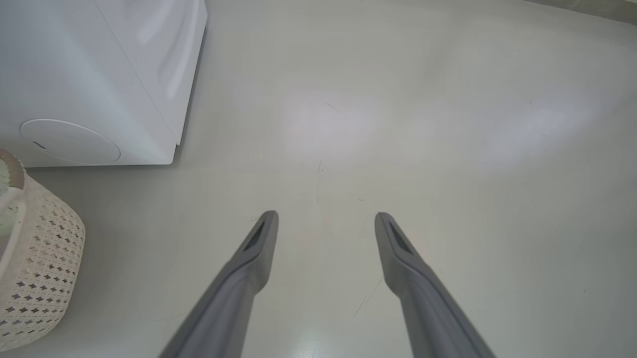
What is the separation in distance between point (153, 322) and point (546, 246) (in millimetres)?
560

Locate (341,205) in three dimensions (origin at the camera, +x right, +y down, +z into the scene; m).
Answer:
(0.034, 0.039, 0.371)

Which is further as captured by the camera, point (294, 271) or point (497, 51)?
point (497, 51)

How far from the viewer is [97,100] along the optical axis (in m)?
0.241

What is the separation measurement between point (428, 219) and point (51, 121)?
49.8cm

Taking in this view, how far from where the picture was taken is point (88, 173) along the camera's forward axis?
0.357 meters

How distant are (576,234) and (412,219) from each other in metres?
0.279

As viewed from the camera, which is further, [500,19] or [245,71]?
[500,19]

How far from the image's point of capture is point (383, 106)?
0.478m

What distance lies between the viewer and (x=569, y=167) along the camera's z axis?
17.65 inches

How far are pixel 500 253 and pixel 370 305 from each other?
0.707ft

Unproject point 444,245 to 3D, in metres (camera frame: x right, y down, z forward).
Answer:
(0.181, 0.095, 0.355)

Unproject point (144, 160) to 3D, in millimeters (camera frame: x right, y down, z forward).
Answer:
(-254, -28, 348)

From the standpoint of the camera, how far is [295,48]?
53.8 centimetres

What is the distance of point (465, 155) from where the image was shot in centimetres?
43.8

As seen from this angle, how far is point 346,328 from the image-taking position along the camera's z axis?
0.296 meters

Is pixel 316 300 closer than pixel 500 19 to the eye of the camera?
Yes

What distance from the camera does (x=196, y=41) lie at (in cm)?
45.9

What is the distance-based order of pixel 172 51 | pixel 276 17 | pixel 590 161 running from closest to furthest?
pixel 172 51
pixel 590 161
pixel 276 17

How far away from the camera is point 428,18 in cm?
65.4

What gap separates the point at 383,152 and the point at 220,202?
0.277 meters

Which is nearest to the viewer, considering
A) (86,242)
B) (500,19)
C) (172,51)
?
(86,242)

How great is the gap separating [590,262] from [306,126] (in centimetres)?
50.7
